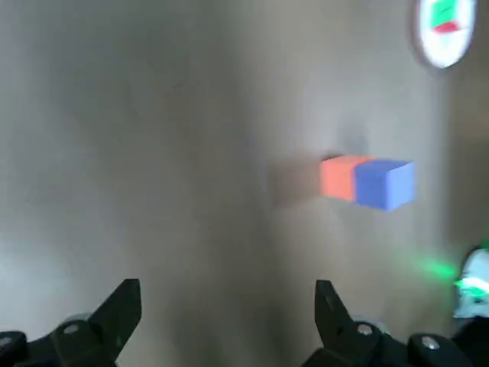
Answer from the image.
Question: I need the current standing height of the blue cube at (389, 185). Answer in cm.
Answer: 12cm

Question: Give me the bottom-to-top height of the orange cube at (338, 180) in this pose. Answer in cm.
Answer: 6cm

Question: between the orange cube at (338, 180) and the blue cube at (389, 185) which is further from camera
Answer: the orange cube

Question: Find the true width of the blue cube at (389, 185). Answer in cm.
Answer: 9cm

